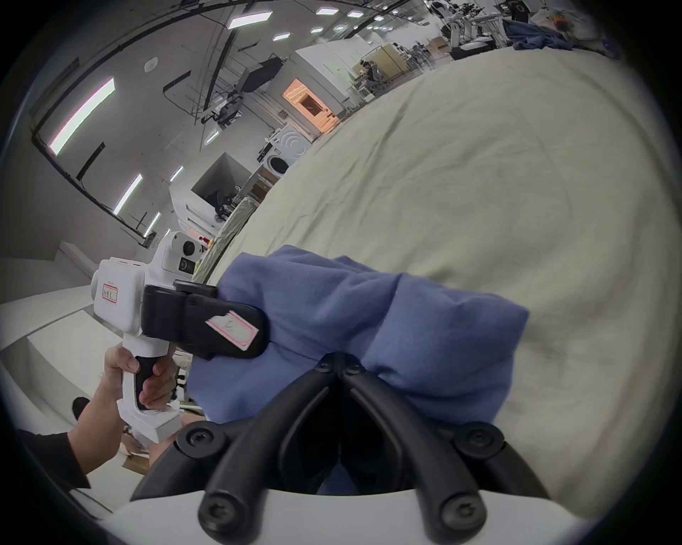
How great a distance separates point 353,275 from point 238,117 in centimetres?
895.9

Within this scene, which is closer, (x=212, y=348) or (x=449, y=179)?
(x=212, y=348)

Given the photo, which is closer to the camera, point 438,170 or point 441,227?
point 441,227

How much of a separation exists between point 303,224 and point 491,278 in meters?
0.27

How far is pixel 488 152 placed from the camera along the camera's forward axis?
11.6cm

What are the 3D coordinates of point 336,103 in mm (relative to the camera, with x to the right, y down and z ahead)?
(-164, -5757, 5311)

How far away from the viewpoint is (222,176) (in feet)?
19.56

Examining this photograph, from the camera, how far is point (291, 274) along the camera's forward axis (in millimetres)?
119

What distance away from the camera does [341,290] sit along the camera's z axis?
104 millimetres

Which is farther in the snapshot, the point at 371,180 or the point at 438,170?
the point at 371,180

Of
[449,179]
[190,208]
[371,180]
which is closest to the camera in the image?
[449,179]

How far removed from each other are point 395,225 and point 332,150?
476 mm

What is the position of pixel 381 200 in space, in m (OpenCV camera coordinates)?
(0.040, -0.071, 0.186)

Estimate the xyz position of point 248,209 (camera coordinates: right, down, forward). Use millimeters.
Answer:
(-903, -615, 1773)

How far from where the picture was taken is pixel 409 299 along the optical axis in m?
0.09

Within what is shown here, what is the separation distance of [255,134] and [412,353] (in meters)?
8.65

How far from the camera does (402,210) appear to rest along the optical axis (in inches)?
6.12

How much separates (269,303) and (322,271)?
1.66 inches

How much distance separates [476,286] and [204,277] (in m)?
1.91

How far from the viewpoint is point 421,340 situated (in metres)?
0.07

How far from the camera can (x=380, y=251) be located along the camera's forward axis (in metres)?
0.15

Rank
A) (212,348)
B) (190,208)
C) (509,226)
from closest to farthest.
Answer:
(509,226) → (212,348) → (190,208)

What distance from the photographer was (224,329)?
0.380ft
